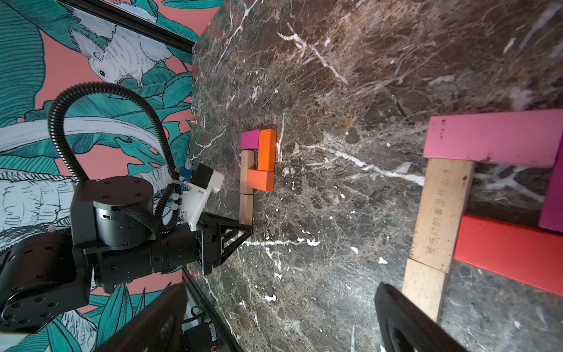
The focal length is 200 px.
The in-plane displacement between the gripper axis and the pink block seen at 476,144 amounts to 12.8 centimetres right and 5.0 centimetres up.
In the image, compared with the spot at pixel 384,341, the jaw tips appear higher.
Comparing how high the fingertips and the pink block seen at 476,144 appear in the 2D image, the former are lower.
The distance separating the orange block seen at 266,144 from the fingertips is 23.7 centimetres.
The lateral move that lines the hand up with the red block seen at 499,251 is 13.4 centimetres right.
